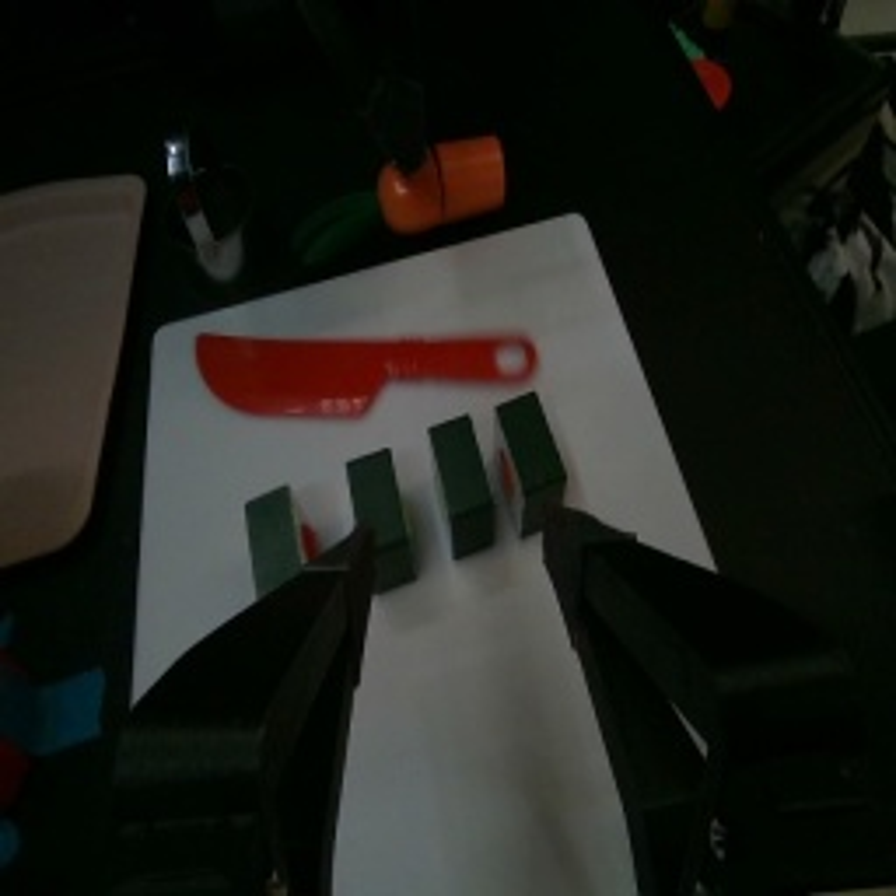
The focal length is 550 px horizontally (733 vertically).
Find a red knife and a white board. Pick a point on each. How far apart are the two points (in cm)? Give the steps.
Red knife: at (351, 369), depth: about 31.1 cm
White board: at (666, 456), depth: about 28.5 cm
Offset across the image: about 17.3 cm
Depth offset = 31.1 - 28.5 = 2.6 cm
Straight-line distance = sqrt(offset across the image^2 + depth offset^2) = sqrt(17.3^2 + 2.6^2) = 17.5 cm
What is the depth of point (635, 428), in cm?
29.2
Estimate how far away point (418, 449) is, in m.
0.29
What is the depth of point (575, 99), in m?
0.39
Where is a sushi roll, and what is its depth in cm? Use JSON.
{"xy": [383, 509], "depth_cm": 23.7}
